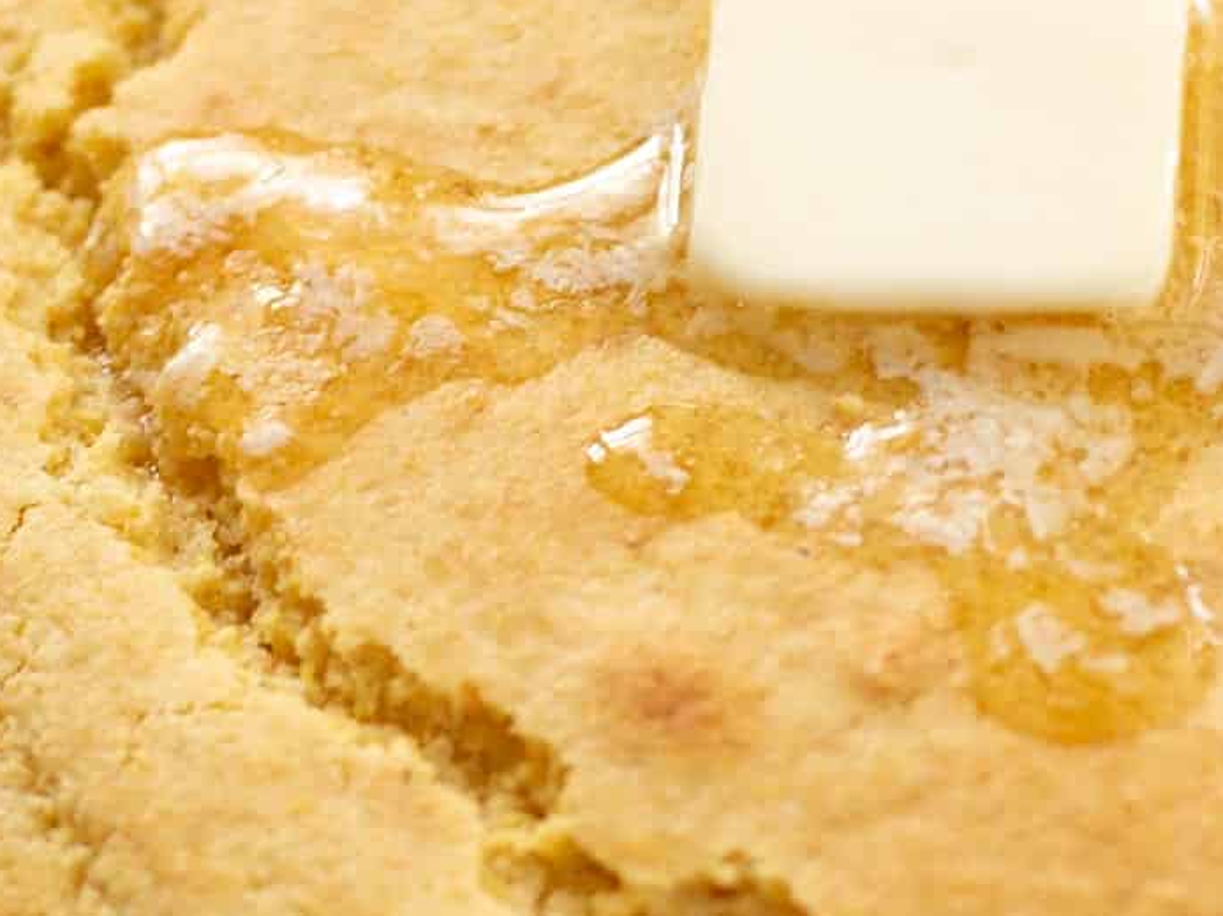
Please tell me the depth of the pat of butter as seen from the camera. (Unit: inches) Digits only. 13.3
